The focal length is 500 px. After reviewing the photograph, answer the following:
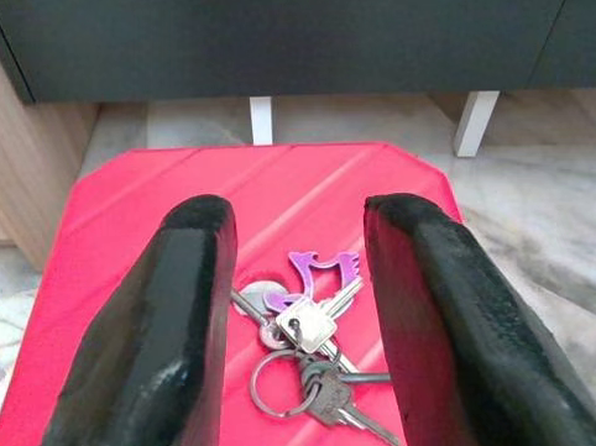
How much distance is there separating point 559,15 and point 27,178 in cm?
81.0

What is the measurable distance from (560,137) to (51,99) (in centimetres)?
96.1

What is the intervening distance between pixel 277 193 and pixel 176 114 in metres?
0.820

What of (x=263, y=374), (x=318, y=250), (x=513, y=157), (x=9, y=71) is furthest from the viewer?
(x=513, y=157)

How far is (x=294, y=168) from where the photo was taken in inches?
13.83

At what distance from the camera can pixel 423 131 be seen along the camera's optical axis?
104.4cm

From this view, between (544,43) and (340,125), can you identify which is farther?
(340,125)

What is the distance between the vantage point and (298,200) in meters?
0.329

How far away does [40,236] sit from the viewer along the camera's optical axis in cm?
79.0

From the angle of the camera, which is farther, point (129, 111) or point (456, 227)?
point (129, 111)

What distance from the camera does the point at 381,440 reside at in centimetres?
22.8

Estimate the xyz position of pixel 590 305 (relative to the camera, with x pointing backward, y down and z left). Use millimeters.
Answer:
(-791, 129, -454)

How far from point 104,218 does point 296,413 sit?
17.6 centimetres

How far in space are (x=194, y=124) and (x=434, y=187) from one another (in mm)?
802

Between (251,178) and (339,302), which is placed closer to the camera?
(339,302)

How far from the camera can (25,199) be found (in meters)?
0.748

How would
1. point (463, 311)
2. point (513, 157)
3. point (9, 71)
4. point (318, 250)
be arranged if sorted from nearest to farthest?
point (463, 311)
point (318, 250)
point (9, 71)
point (513, 157)

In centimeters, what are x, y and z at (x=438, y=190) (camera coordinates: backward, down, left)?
(-34.5, -2.2, -9.5)

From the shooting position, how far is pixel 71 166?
904 millimetres

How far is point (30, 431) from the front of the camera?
0.752 feet

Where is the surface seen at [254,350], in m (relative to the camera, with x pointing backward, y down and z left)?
(-0.258, 0.066, 0.024)

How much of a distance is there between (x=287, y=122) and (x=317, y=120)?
0.210ft

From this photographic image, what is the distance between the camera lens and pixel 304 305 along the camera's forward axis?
264 mm
